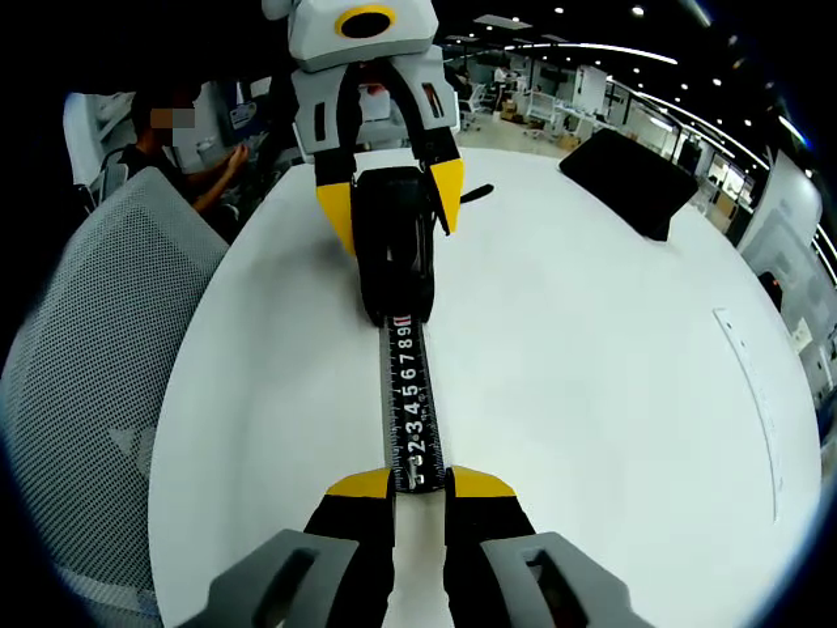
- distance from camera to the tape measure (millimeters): 117
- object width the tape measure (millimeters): 23
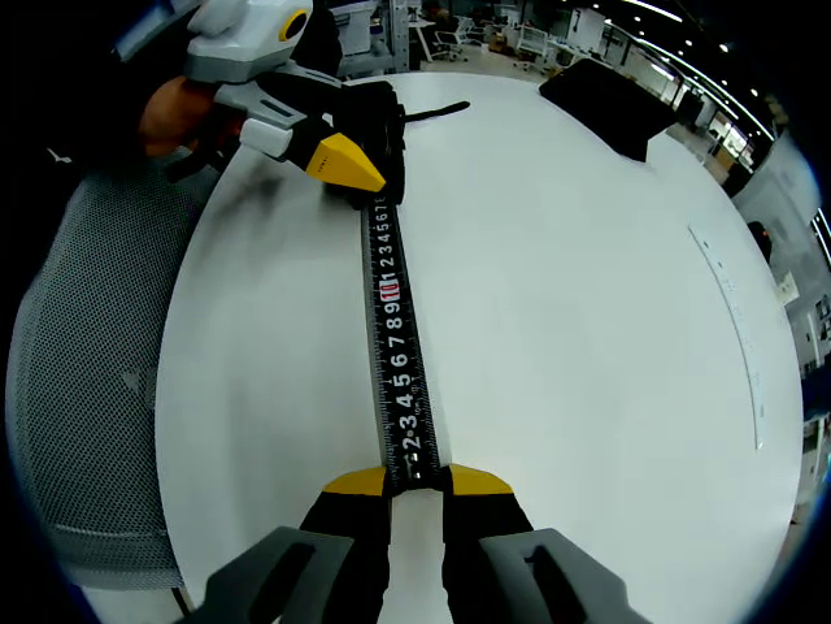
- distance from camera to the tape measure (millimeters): 116
